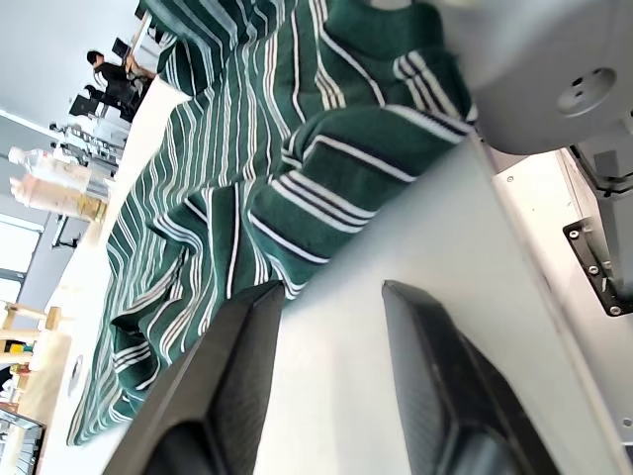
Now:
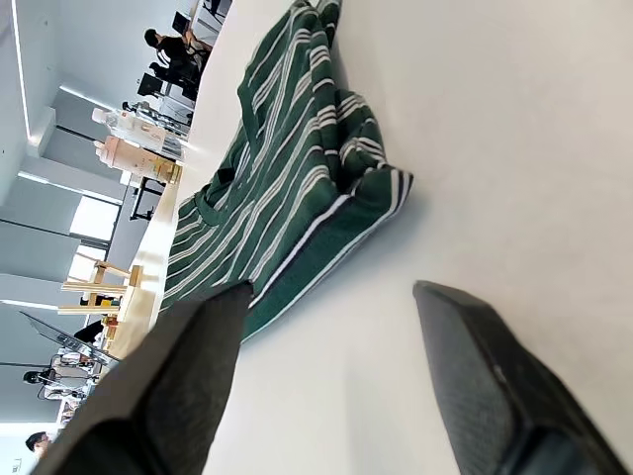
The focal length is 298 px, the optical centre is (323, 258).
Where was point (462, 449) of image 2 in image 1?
on the gripper
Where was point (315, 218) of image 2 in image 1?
moved
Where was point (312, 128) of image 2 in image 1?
moved
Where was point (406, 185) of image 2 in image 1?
moved
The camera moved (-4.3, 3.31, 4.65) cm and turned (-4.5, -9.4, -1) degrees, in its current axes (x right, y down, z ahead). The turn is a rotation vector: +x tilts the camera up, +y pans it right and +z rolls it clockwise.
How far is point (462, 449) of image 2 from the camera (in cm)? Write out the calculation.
Same point in image 1: it moves with the camera, so can't triangulate
Estimated depth ≈ 7.0 cm
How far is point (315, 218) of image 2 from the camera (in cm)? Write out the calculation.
Same point in image 1: it moved, so can't triangulate
Estimated depth ≈ 11.9 cm
